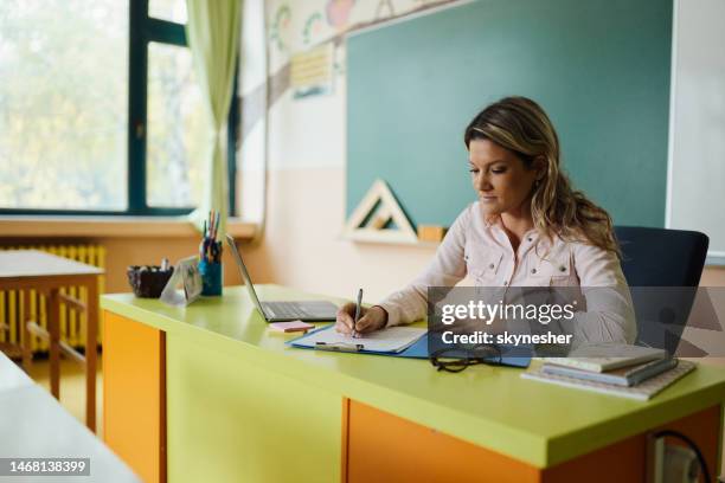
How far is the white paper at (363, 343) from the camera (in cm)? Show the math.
Opposite edges: (296, 338), (418, 340)
Actual size ~ 24.2 cm
Size in pixels = sqrt((418 - 296)**2 + (340 - 338)**2) = 122 px
Focal length ~ 670 px
Depth = focal length * actual size / size in pixels = 670 * 24.2 / 122 = 132.9 cm
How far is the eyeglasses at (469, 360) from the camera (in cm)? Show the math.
Opposite edges: (430, 362), (500, 352)
Actual size ~ 12.3 cm
Size in pixels = sqrt((500 - 430)**2 + (362 - 352)**2) = 71 px
Depth = focal length * actual size / size in pixels = 670 * 12.3 / 71 = 116.1 cm
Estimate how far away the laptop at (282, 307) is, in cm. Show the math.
Opposite edges: (226, 238), (338, 310)
Actual size ~ 33.0 cm
Size in pixels = sqrt((338 - 226)**2 + (310 - 238)**2) = 133 px
Depth = focal length * actual size / size in pixels = 670 * 33.0 / 133 = 166.2 cm
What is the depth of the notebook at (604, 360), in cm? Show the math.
Opposite edges: (543, 358), (662, 358)
Actual size ~ 19.3 cm
Size in pixels = 662 - 543 = 119 px
Depth = focal length * actual size / size in pixels = 670 * 19.3 / 119 = 108.7 cm
